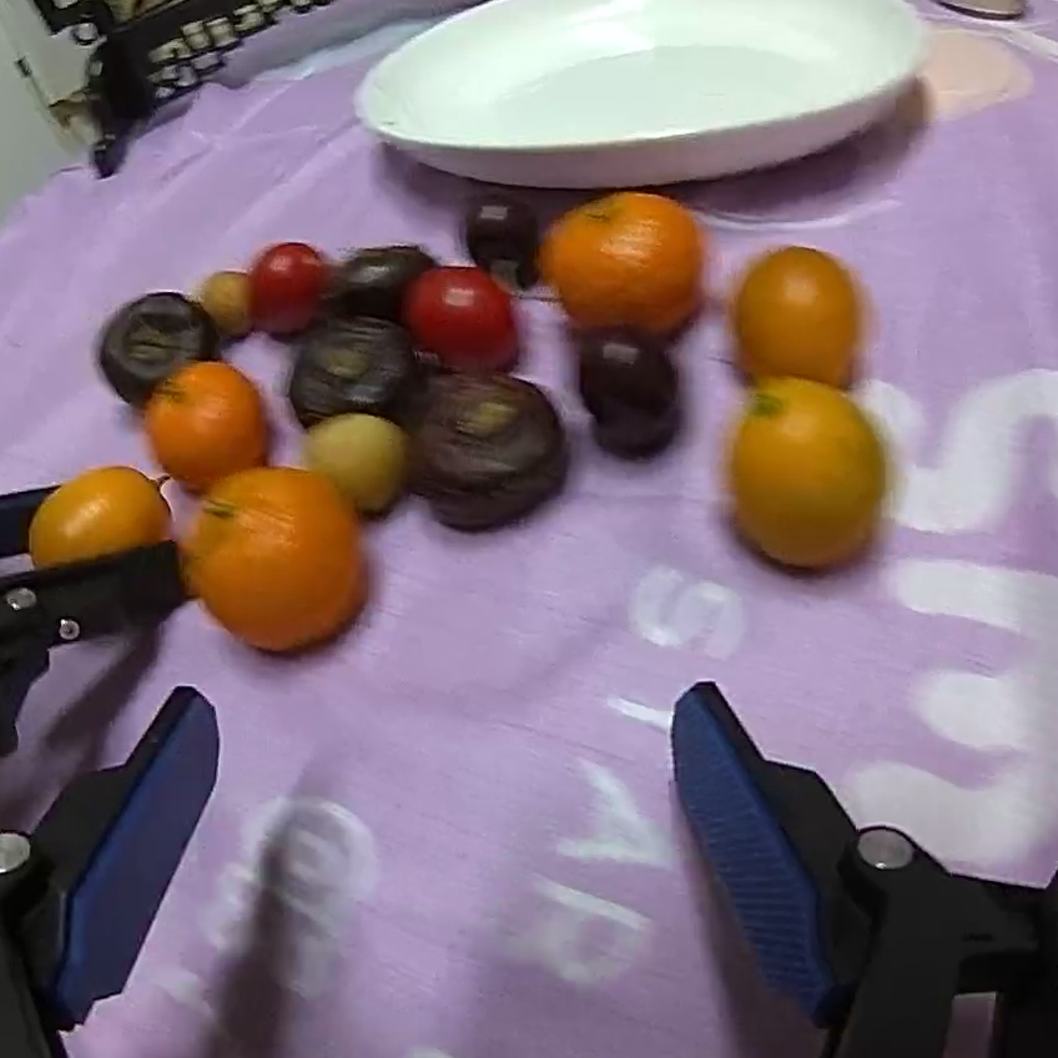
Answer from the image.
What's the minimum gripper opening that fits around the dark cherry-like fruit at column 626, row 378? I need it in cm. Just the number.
2
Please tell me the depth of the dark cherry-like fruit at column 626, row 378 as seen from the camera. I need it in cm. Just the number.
16
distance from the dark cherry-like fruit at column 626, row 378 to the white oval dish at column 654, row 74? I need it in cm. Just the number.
23
